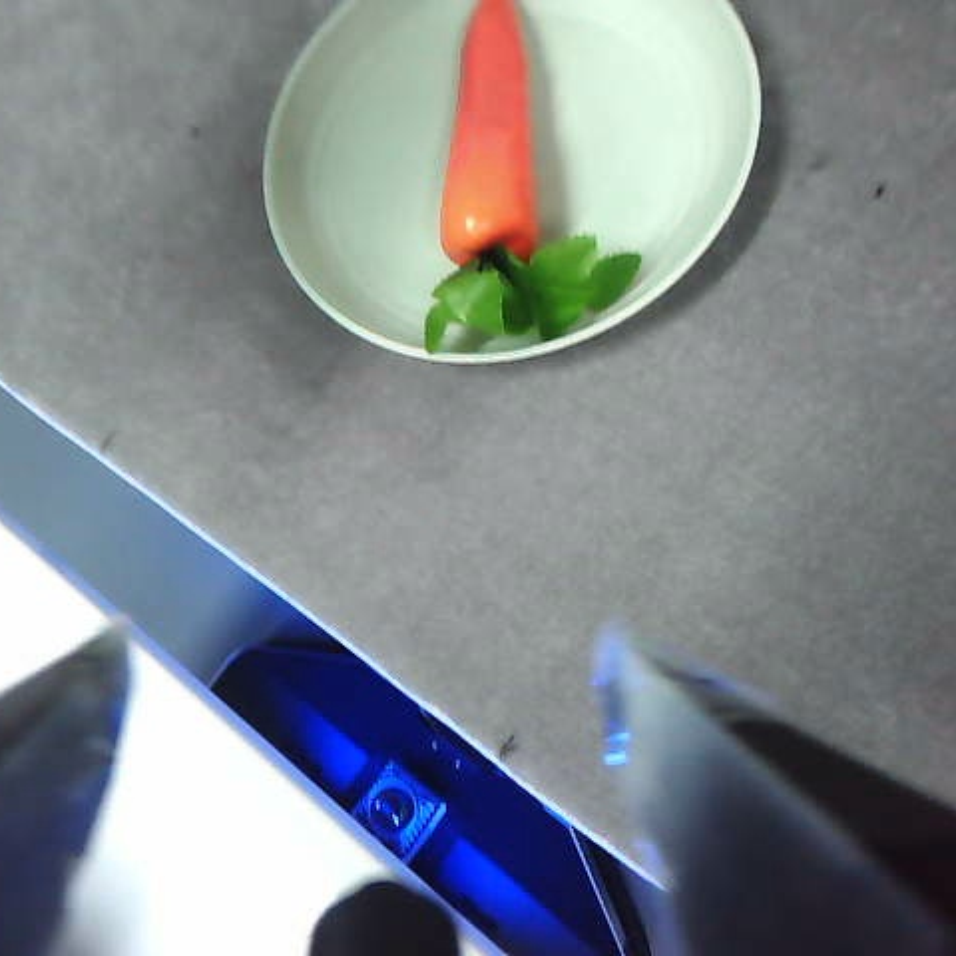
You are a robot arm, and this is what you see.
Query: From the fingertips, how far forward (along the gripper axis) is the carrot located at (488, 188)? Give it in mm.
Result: Around 242 millimeters.
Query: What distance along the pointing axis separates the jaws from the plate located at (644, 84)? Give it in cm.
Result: Around 29.0 centimeters.
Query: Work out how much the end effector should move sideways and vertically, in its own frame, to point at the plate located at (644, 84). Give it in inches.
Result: 4.5 inches to the right / 3.5 inches up.
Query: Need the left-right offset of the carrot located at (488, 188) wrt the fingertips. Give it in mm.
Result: 46 millimeters to the right.
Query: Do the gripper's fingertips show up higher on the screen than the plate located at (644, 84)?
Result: No.
